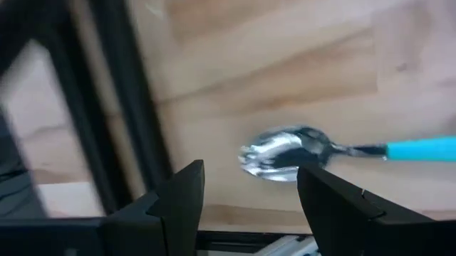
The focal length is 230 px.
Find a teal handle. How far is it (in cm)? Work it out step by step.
Position in the image: (429, 149)
Edges: (421, 139), (421, 160)
Span in pixels = 160 - 139 = 21 px
Real span ≈ 1.1 cm
Distance = focal length · real span / span in pixels = 230 · 1.1 / 21 = 12.0 cm
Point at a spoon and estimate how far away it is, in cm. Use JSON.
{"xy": [290, 146], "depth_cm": 14.9}
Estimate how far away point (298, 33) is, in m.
0.141
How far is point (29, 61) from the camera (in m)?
0.228
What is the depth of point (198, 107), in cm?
17.8
